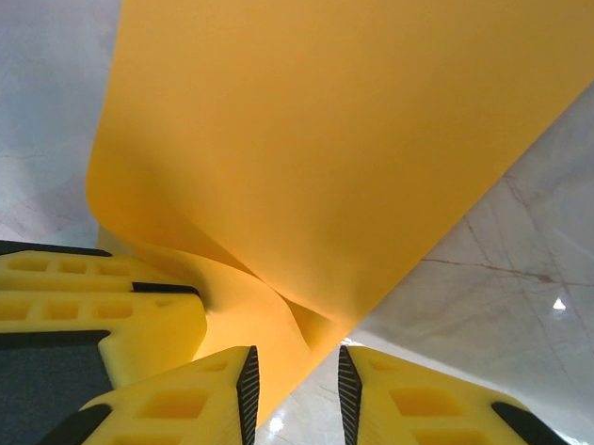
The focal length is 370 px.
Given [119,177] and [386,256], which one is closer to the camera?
[386,256]

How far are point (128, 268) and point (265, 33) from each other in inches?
3.53

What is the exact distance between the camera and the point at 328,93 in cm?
7.7

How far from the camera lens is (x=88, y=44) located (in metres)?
0.103

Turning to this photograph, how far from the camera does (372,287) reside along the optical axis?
0.093 meters

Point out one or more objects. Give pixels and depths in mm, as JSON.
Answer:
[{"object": "sheet", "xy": [326, 139], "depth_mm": 82}]

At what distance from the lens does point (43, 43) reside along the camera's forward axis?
111 mm

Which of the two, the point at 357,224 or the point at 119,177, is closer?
the point at 357,224

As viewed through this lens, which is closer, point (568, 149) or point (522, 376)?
point (568, 149)

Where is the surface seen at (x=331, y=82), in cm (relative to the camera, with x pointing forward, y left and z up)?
(7.6, -0.7, 2.9)

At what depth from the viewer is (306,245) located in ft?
0.320

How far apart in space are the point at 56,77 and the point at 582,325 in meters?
0.154

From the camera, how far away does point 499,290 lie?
0.078 metres

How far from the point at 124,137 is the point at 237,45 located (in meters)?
0.052

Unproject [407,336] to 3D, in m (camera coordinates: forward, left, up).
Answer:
(0.095, -0.028, -0.029)

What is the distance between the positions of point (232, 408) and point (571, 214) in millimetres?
69

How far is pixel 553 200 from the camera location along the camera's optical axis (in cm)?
6.7

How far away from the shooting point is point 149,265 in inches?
5.14
